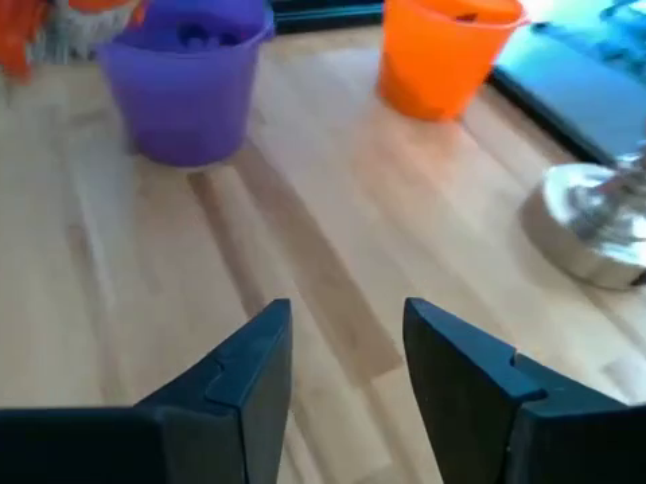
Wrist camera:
the purple cup at pixel column 191, row 74 distance from viewpoint - 32.0 cm
farther one between point column 555, row 85 and point column 413, row 291 - Point column 555, row 85
point column 487, row 397 observed depth - 6.6 cm
depth of point column 358, row 92 - 51.8 cm
point column 366, row 421 range from camera - 27.7 cm
range to point column 455, row 451 - 7.8 cm
estimated 3D distance, point column 455, row 451 to the purple cup at pixel column 191, row 74 - 31.5 cm
real distance point column 358, row 92 to point column 413, row 291 - 27.8 cm
